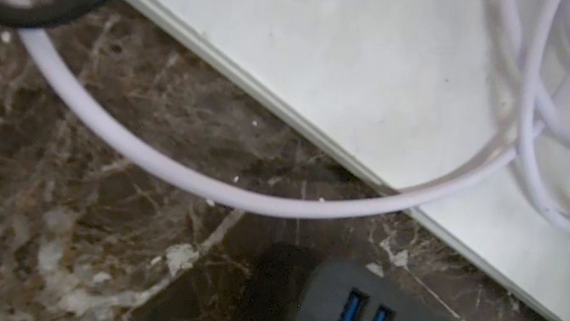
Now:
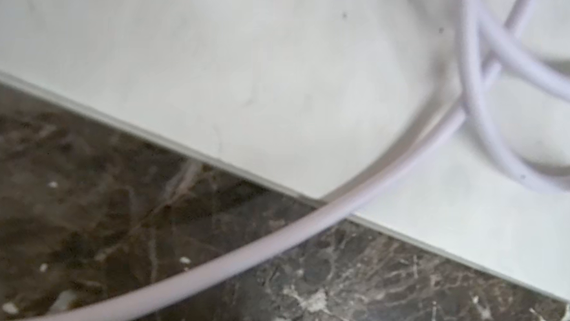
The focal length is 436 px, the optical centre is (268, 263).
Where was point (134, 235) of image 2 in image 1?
[294, 172]
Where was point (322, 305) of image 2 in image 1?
[404, 263]
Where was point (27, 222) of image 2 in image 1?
[234, 143]
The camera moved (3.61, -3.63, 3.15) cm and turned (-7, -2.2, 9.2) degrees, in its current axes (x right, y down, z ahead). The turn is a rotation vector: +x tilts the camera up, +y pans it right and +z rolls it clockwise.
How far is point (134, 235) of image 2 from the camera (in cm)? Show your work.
In image 1: (294, 172)
Lens distortion: small, but non-square pixels can throw off triangulation
Depth ~ 9.2 cm
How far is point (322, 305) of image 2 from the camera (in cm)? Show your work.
In image 1: (404, 263)
Lens distortion: small
With the camera's turn undone = (404, 263) rotated by (7, 2.2, -9.2) degrees = (418, 186)
Parallax in y = 186 - 305 = -119 px
Pixels from centre = 186 - 263 = -77 px
Depth = (focal length * move down - pixels from centre * move ahead) / parallax = (436 * (-3.63) - (-77) * 3.15) / (-119) = (-1582.68 - (-242.55)) / (-119) = -1340.13 / (-119) = 11.3 cm
